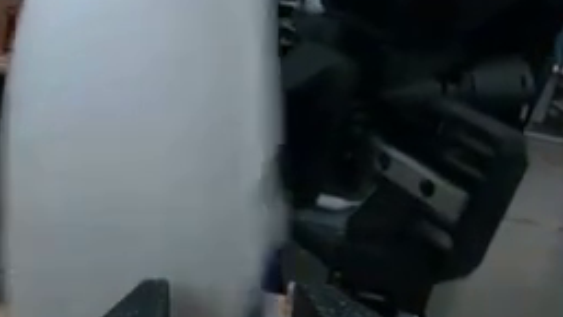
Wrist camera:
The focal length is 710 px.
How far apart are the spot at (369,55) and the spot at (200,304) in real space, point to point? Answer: 177 mm
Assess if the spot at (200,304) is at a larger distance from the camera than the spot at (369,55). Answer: no
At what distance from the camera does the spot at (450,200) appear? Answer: 245 mm
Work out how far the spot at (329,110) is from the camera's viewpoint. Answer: 262 mm
